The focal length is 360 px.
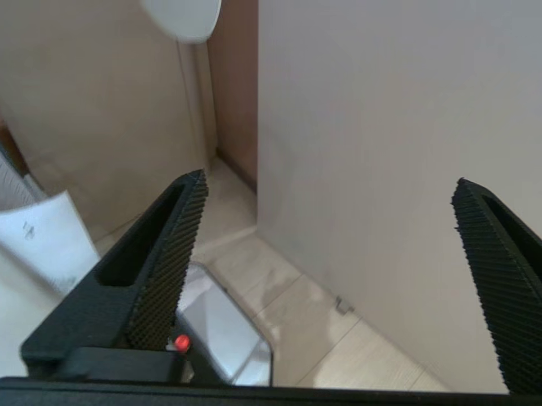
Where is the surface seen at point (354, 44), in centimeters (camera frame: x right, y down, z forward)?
(10.4, -19.9, 44.5)

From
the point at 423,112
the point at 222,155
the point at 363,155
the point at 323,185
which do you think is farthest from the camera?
the point at 222,155

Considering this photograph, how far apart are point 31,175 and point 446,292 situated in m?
0.87

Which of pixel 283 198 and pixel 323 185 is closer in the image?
pixel 323 185

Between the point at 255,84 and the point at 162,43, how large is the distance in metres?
0.23

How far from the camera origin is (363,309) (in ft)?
2.85

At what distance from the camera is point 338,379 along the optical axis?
809mm

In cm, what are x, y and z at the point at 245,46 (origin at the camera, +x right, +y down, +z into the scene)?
(-5.5, -34.3, 79.8)

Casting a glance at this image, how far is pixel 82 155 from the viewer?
0.85 meters

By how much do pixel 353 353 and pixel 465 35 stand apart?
0.72 metres

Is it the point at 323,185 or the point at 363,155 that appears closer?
the point at 363,155

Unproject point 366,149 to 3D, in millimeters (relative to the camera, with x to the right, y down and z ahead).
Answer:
(146, -83, 547)

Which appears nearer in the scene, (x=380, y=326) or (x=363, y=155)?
(x=363, y=155)

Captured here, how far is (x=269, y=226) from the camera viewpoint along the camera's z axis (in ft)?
3.18

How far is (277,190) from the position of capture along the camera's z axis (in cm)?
83.3

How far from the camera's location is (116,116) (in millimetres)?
856

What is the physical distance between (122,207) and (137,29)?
46.5 cm

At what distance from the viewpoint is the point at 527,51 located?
314 mm

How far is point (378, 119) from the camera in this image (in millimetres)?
492

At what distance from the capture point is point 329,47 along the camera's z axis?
0.48 metres

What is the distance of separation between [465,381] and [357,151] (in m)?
0.59

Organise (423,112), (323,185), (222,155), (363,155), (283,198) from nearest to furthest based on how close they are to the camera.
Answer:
(423,112), (363,155), (323,185), (283,198), (222,155)

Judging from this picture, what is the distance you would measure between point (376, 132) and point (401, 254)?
0.26 metres
